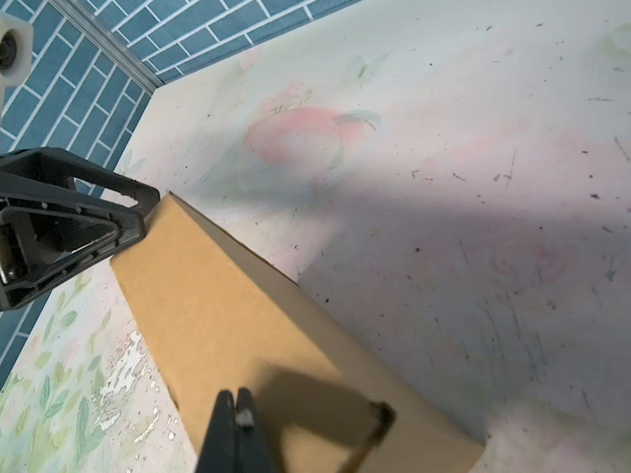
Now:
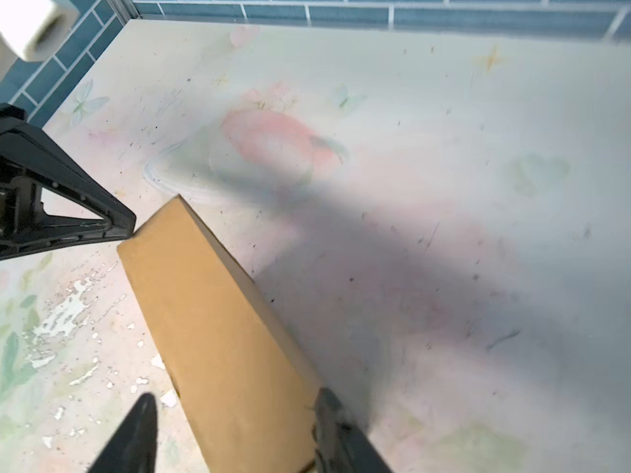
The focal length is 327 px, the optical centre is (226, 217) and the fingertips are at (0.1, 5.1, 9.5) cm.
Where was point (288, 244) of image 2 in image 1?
[332, 234]
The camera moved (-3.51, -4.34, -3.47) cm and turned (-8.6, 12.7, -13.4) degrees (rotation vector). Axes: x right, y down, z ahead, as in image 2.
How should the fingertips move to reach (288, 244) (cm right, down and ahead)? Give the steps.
In image 1: (332, 234)
Lens distortion: small
Corrected for the turn = (332, 234) rotated by (8.6, -12.7, 13.4) degrees = (256, 200)
Disparity in y = 200 − 244 = -44 px
Pixels from centre = 200 − 217 = -17 px
Depth = (focal length × move down − pixels from centre × move ahead) ÷ disparity = (327 × (-4.34) − (-17) × (-3.47)) ÷ (-44) = (-1419.18 − 58.99) ÷ (-44) = -1478.17 ÷ (-44) = 33.6 cm
Right of the camera ≈ 6.3 cm
Down from the camera ≈ 2.6 cm
Offset = (right, down, depth) − fingertips = (6.3, 2.6, 33.6) − (0.1, 5.1, 9.5) = (6.2, -2.5, 24.1) cm
Between the fingers? no
